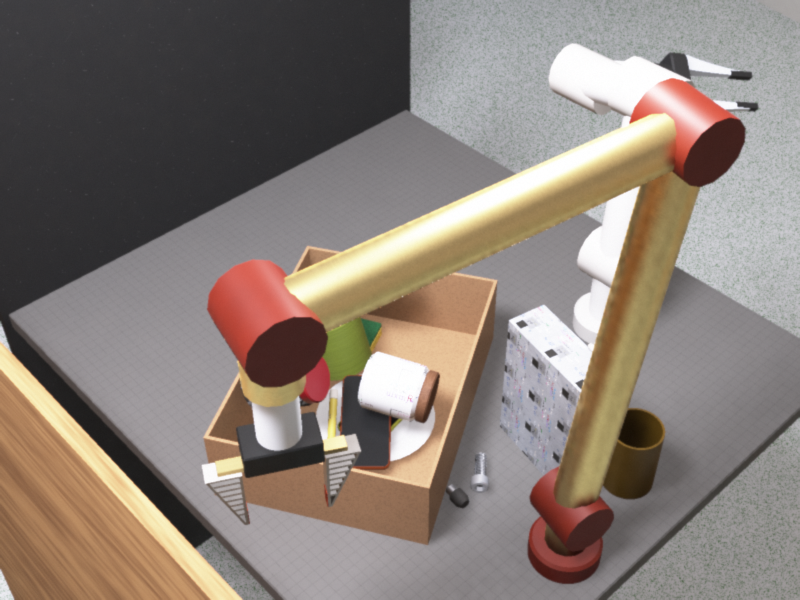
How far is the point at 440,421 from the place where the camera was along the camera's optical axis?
1560 mm

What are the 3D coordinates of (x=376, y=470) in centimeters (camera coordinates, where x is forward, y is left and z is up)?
(149.5, 3.3, -23.6)

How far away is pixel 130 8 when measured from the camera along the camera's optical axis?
63.25 inches

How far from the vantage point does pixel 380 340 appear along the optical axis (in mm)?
1683

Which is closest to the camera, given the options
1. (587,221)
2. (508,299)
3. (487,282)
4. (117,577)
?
(117,577)

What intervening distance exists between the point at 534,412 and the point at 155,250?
2.500 ft

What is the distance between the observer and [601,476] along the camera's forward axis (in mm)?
1260

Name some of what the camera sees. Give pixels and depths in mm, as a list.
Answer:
- plug (457, 496): 1440 mm
- bolt (480, 474): 1461 mm

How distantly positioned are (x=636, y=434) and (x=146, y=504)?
2.354 ft

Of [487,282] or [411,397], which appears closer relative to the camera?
[411,397]

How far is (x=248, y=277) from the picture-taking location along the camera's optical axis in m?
0.859

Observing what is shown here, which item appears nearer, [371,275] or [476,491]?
[371,275]

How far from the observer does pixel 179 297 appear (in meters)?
1.763

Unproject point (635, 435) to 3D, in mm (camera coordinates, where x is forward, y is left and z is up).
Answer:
(1474, -321, -185)

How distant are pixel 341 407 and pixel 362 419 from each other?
0.036 meters

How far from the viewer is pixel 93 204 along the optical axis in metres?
1.743

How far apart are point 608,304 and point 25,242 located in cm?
98.6

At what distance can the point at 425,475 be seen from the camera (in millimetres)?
1488
